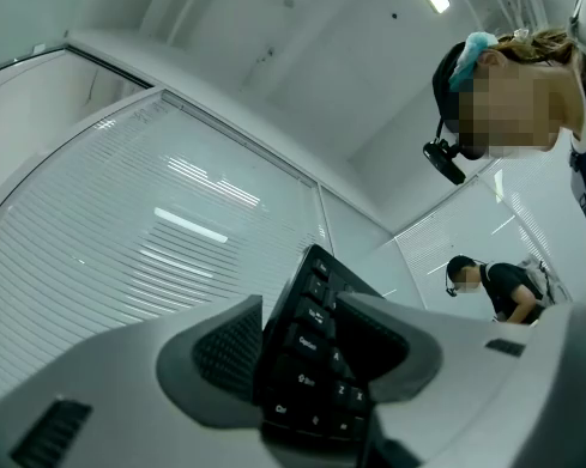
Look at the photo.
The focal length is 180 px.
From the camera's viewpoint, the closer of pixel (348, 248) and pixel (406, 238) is pixel (348, 248).
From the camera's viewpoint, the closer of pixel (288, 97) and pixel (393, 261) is pixel (393, 261).
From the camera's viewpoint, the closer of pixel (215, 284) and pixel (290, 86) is pixel (215, 284).
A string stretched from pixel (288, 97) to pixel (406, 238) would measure two hundred sixteen centimetres.
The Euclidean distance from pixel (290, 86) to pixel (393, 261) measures two hundred twenty-two centimetres.
